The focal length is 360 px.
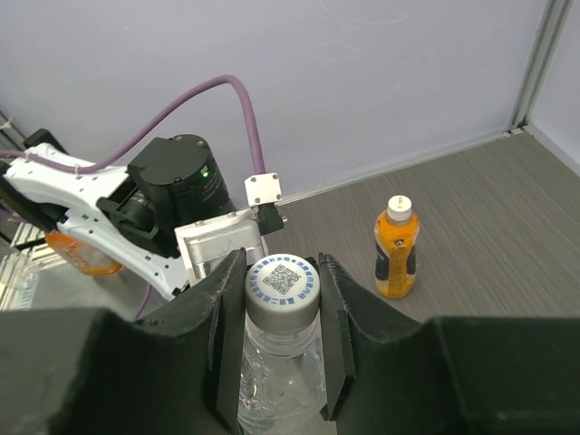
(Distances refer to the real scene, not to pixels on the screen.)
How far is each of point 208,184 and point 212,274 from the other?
15.9 centimetres

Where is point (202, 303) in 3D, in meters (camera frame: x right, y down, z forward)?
(-0.022, 0.021, 0.088)

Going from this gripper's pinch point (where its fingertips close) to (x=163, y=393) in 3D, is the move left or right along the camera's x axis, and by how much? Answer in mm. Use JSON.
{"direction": "left", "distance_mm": 17}

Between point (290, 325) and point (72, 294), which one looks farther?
point (72, 294)

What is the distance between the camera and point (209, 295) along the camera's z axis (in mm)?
93

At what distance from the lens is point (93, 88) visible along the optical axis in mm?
611

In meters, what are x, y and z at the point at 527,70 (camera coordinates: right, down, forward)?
(0.508, -0.315, 0.754)

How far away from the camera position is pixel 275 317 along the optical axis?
0.12 metres

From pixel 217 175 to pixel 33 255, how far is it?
0.84m

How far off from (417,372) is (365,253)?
2.121 feet

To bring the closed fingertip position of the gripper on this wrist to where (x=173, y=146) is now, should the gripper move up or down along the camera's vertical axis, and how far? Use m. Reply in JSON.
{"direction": "up", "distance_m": 0.073}

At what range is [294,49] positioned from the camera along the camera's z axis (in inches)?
24.80

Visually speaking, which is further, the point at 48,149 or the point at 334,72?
the point at 334,72

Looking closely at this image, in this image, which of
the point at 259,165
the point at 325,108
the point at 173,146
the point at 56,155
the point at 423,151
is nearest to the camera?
the point at 259,165

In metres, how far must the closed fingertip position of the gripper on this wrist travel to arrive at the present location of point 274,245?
0.59

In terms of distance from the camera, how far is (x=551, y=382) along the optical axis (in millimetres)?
30

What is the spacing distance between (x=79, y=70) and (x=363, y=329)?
0.69 metres

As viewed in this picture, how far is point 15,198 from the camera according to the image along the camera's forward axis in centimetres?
42.7

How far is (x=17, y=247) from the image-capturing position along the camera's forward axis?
90.1 centimetres

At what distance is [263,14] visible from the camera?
0.58 metres

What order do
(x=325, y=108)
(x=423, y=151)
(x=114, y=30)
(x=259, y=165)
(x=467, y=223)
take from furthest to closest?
(x=423, y=151), (x=325, y=108), (x=467, y=223), (x=114, y=30), (x=259, y=165)

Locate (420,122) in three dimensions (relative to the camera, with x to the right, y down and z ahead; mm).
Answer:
(294, -215, 806)

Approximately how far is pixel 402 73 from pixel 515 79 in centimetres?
27.5

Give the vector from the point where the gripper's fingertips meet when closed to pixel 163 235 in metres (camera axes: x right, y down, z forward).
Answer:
(-0.116, -0.001, 0.180)

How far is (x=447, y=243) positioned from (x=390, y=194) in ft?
0.53

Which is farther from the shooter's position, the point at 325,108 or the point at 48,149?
the point at 325,108

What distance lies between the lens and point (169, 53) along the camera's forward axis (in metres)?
0.59
